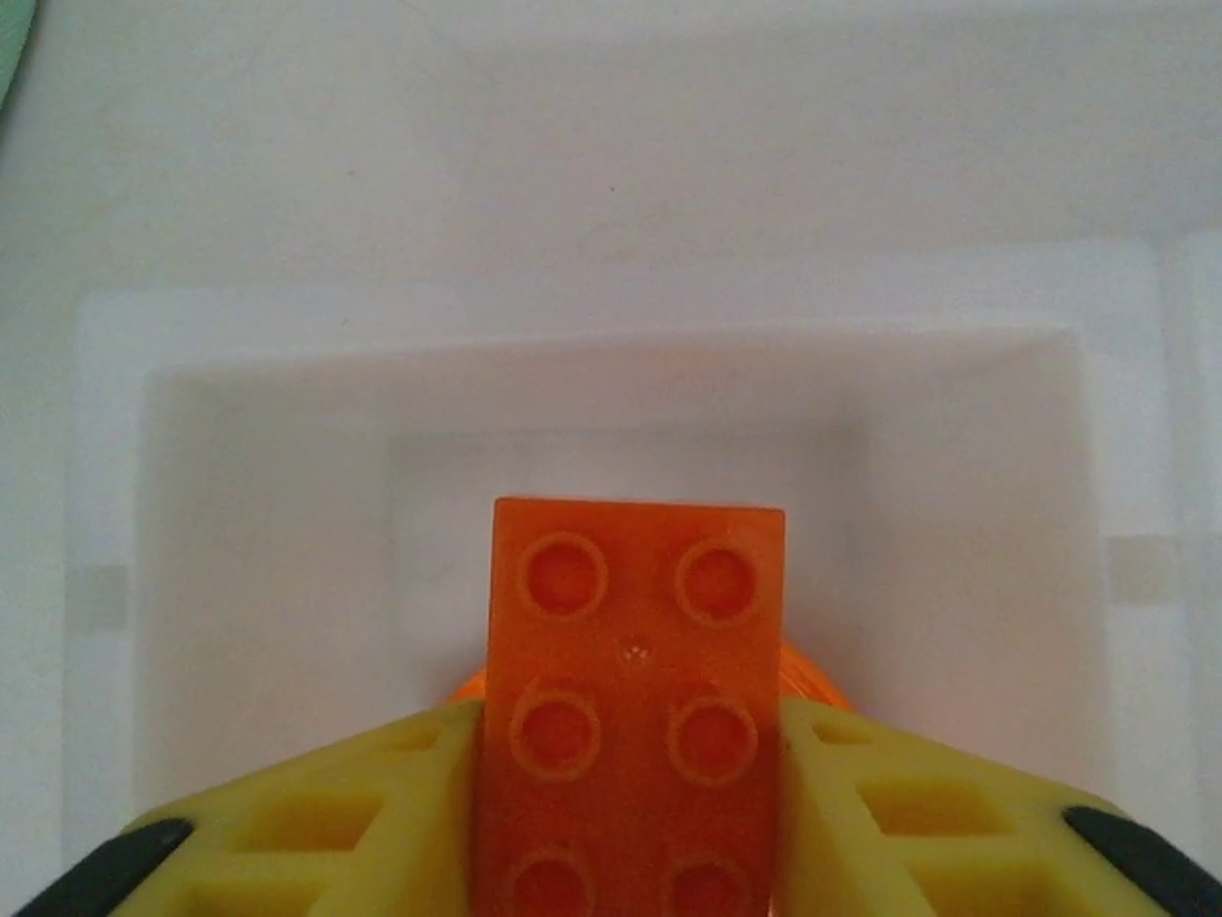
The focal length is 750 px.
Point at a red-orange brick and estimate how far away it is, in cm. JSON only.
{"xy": [636, 650], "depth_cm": 7.9}
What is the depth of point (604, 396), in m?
0.101
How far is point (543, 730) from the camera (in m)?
0.078
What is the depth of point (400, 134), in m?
0.164
